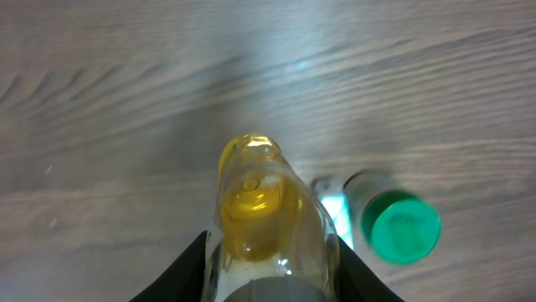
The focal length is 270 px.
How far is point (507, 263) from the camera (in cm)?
36.1
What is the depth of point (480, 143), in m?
0.319
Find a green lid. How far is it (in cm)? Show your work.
Position in the image: (400, 218)
Edge pixels: (367, 207), (433, 249)
Size in pixels = √((433 − 367)² + (249 − 207)²) = 78 px
Real size ≈ 7.0 cm
Distance = focal length × real size ÷ size in pixels = 270 × 7.0 ÷ 78 = 24.2 cm
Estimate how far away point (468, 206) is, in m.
0.337
